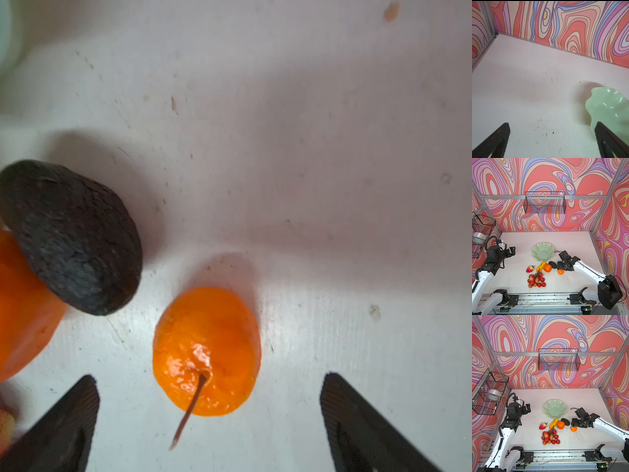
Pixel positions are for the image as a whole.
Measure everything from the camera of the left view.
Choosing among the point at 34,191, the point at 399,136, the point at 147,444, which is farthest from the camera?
the point at 147,444

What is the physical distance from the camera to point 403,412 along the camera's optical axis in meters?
0.168

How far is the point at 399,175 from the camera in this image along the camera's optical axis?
14.7cm

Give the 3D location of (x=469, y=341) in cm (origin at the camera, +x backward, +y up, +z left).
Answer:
(-15.8, -5.2, -12.1)

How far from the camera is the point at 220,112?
14.7cm

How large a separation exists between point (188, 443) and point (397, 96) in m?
0.229

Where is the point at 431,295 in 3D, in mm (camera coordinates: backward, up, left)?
(-156, -29, -101)

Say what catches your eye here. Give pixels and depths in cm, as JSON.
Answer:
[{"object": "round orange", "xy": [206, 350], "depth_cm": 13.1}]

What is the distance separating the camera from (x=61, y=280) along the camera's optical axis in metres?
0.121

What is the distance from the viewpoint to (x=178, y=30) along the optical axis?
0.464ft

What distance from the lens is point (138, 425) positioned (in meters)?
0.187

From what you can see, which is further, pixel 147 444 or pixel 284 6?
pixel 147 444

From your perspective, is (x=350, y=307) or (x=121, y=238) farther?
(x=350, y=307)

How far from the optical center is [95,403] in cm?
8.9

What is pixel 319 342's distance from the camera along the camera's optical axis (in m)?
0.166

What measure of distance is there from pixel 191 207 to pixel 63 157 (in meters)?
0.084

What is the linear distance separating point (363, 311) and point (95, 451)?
0.690 ft

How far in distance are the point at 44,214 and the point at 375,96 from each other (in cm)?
16.9
